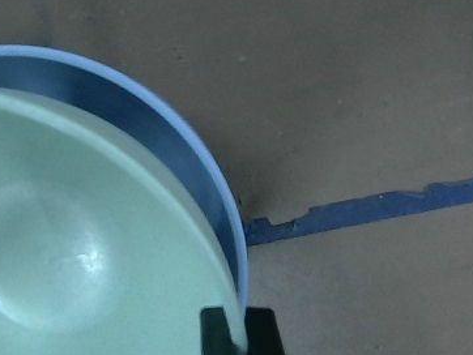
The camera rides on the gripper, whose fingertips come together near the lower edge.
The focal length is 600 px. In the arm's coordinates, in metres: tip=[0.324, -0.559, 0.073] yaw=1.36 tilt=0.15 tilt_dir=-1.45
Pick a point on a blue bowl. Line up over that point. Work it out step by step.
Blue bowl: at (72, 78)
Where the gripper would land: (247, 288)
Offset right in the picture ≈ -0.063 m
Offset up in the picture ≈ 0.068 m
Picture right, in the arm's axes = (cos(yaw), sin(yaw)) = (cos(1.36), sin(1.36)) = (0.209, 0.978)
Picture up, in the arm's axes = (-sin(yaw), cos(yaw)) = (-0.978, 0.209)
Move = offset right × picture right + offset up × picture up = -0.063 × (0.209, 0.978) + 0.068 × (-0.978, 0.209) = (-0.080, -0.047) m
New position = tip + move = (0.324, -0.559) + (-0.080, -0.047) = (0.244, -0.606) m
Distance to move = √((-0.080)² + (-0.047)²) = 0.093 m
Lined up to begin with (within 0.02 m)? 0.093 ≥ 0.02, so no
